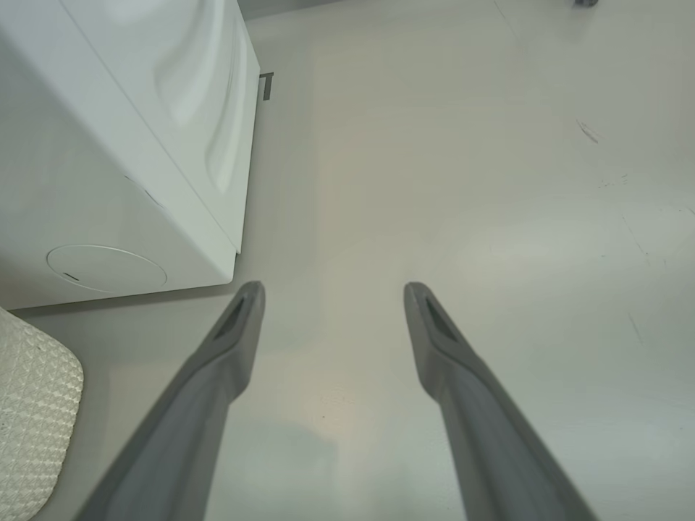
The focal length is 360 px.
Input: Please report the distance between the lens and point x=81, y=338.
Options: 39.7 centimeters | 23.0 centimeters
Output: 39.7 centimeters
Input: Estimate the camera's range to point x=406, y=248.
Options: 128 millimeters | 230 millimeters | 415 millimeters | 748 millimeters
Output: 415 millimeters
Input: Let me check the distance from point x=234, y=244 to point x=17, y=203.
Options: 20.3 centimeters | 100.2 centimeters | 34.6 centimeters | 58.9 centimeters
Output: 20.3 centimeters
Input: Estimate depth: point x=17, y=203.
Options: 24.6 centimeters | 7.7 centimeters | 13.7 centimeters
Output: 24.6 centimeters
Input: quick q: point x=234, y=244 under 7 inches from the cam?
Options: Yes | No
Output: No
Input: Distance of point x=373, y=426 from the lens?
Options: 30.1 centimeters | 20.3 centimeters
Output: 30.1 centimeters
